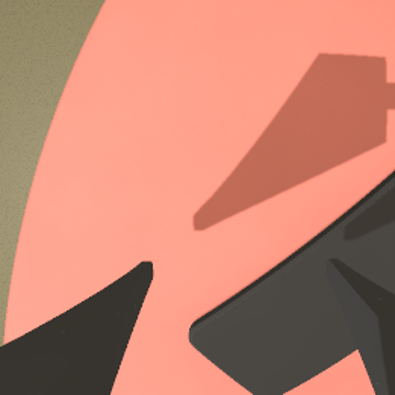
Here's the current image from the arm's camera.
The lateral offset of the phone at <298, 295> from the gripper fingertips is 2.7 centimeters right.
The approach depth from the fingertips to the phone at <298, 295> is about 1.5 centimeters.
